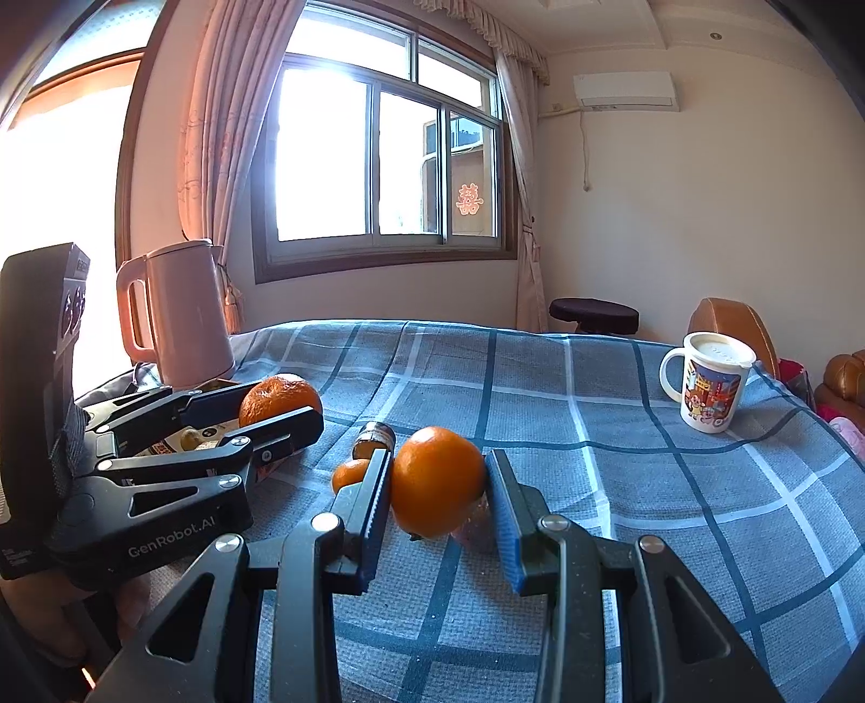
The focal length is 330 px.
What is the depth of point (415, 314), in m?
1.74
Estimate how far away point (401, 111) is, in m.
1.40
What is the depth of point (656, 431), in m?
0.30
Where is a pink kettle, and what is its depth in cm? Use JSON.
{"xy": [190, 350], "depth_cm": 39.8}
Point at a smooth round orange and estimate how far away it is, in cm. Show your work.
Pixel: (439, 472)
Opposite edges: (394, 461), (474, 506)
Size in the image = sqrt((474 - 394)^2 + (506 - 461)^2) = 92 px
True size ≈ 3.1 cm
Depth = focal length * true size / size in the image = 330 * 3.1 / 92 = 11.1 cm
